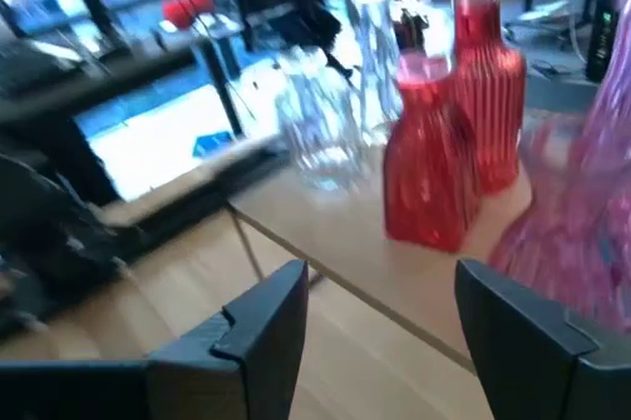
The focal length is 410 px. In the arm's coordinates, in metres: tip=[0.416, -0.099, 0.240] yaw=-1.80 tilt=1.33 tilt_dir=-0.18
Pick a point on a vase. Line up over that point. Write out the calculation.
Vase: at (430, 193)
Where the gripper would land: below the image
Gap right in the image ≈ 0.025 m
Gap up in the image ≈ 0.116 m
Image right, in the arm's axes = (cos(yaw), sin(yaw)) = (cos(-1.80), sin(-1.80)) = (-0.227, -0.974)
Image up, in the arm's axes = (-sin(yaw), cos(yaw)) = (0.974, -0.227)
Move = gap right × image right + gap up × image up = 0.025 × (-0.227, -0.974) + 0.116 × (0.974, -0.227) = (0.107, -0.051) m
Target = tip + move = (0.416, -0.099) + (0.107, -0.051) = (0.523, -0.150) m
Length of the move = √(0.107² + (-0.051)²) = 0.119 m
Lined up before the move (within 0.02 m)? 0.119 ≥ 0.02, so no
